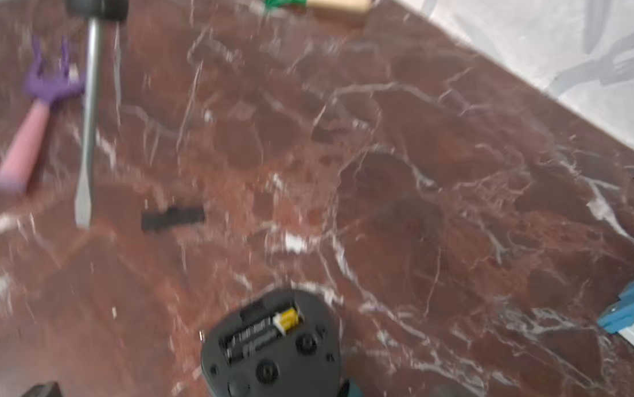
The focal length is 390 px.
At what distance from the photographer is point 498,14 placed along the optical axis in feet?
1.824

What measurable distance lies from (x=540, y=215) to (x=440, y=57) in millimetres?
229

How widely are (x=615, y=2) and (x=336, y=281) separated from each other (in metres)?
0.416

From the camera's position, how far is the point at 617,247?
0.402 m

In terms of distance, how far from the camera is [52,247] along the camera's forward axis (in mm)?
300

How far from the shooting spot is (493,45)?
0.576 meters

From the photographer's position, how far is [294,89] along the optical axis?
1.514ft

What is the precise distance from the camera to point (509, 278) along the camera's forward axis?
36.5cm

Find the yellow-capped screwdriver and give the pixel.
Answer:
(88,120)

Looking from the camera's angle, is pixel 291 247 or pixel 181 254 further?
pixel 291 247

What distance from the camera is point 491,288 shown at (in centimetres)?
35.6

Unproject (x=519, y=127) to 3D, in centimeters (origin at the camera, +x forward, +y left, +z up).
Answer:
(47.7, -21.6, 7.5)

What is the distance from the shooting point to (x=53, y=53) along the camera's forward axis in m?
0.434

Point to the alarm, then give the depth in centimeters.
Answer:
(269, 363), 23.7 centimeters

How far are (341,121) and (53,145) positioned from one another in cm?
31.3

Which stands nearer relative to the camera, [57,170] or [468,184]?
[57,170]

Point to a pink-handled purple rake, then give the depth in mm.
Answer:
(38, 120), 352 mm

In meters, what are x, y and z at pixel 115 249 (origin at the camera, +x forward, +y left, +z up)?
(0.310, 0.175, -0.042)

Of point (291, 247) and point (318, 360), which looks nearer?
point (318, 360)

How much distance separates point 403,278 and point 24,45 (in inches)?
20.62
